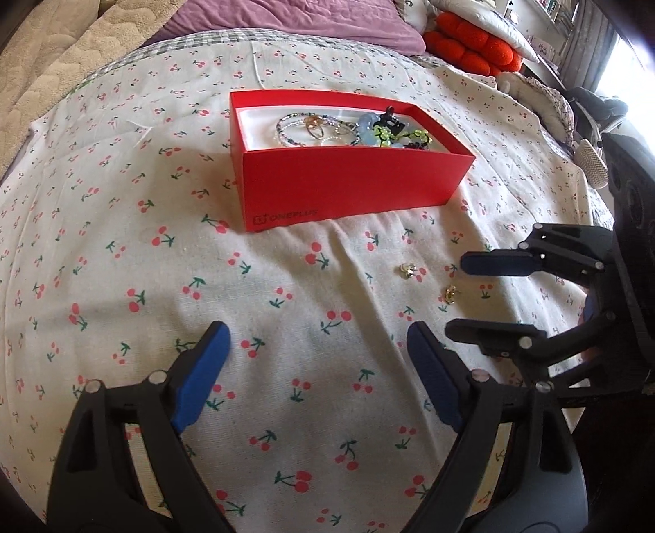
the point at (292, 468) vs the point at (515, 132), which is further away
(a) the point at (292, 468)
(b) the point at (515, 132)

b

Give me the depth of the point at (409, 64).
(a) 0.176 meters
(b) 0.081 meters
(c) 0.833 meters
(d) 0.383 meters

d

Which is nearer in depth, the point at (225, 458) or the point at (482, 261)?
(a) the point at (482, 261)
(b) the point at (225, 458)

b

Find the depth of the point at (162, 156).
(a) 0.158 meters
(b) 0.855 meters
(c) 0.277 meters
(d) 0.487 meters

a

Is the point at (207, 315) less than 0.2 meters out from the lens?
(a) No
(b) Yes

b

